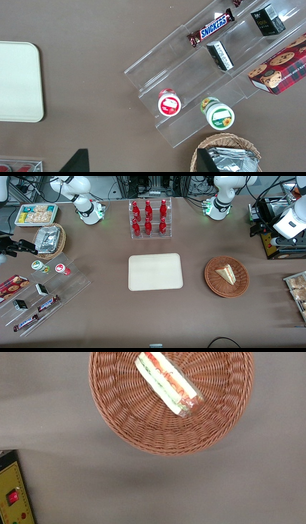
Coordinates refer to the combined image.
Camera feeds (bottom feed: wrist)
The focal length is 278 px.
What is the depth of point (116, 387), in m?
0.537
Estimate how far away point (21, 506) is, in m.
0.594
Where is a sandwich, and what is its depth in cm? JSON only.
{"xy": [168, 381], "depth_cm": 45.2}
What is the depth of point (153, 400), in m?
0.548
